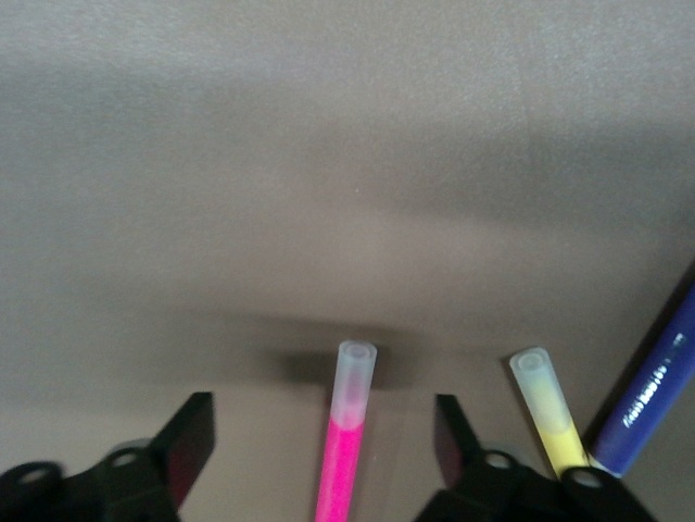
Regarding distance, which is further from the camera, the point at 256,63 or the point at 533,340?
the point at 533,340

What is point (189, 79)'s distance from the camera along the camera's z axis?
0.14 meters

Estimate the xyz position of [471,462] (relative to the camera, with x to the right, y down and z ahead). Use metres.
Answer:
(0.032, 0.052, 0.110)

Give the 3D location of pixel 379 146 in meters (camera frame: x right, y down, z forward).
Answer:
(0.010, -0.043, 0.151)

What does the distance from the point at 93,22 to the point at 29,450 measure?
0.20 metres

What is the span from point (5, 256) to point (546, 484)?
0.690 ft

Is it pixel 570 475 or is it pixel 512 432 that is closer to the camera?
pixel 570 475

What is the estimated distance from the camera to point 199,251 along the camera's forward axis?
6.63 inches

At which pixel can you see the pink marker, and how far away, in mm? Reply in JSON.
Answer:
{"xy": [346, 449], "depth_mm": 191}

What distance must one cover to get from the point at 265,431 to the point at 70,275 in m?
0.11

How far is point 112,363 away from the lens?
0.624 feet

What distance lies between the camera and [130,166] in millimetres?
156

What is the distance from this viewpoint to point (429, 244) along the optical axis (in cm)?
16.5

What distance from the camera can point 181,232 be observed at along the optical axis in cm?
16.5

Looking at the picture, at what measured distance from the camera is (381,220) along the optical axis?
16.2 cm

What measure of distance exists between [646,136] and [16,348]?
271 mm

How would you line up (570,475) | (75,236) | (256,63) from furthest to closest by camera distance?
(75,236)
(256,63)
(570,475)

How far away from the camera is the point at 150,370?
0.19 meters
